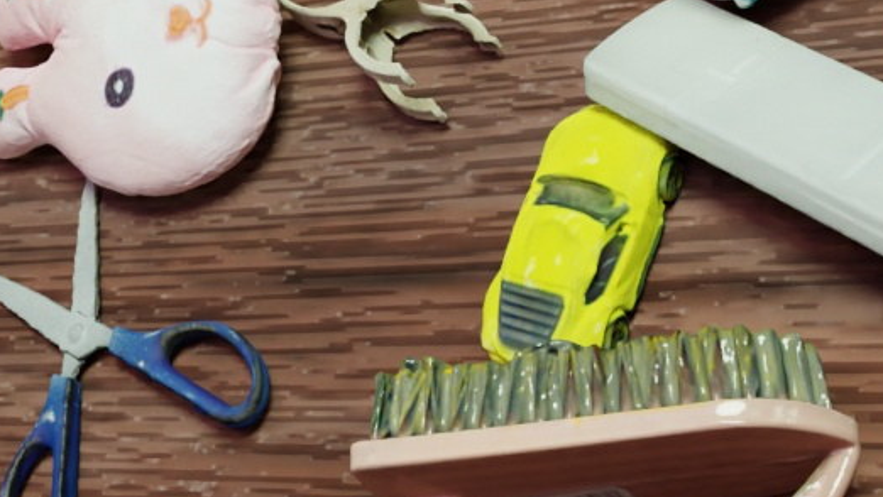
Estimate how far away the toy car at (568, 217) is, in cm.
52.5
